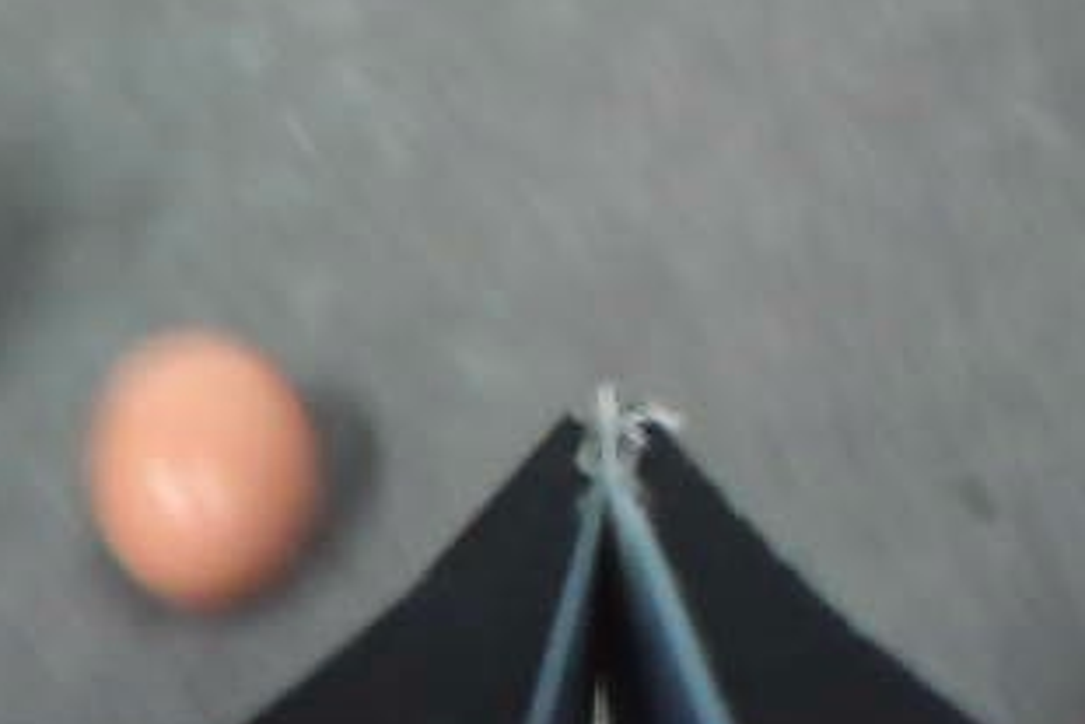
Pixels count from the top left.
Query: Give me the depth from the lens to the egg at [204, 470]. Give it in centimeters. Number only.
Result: 30.3
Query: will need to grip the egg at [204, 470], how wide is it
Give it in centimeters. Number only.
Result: 4.9
